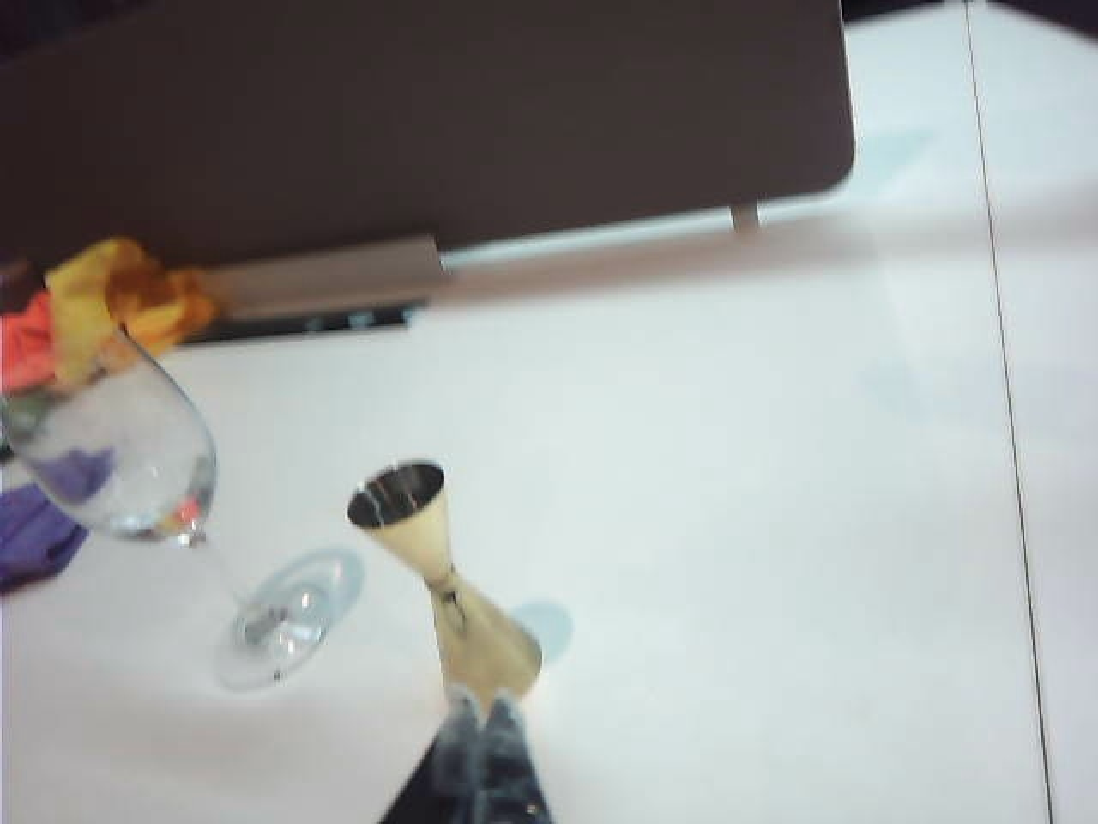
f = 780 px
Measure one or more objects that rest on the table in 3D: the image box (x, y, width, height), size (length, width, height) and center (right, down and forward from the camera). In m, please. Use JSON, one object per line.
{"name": "gold metal jigger", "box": [347, 462, 195, 252], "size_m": [0.044, 0.039, 0.118], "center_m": [-0.044, 0.084, 0.360]}

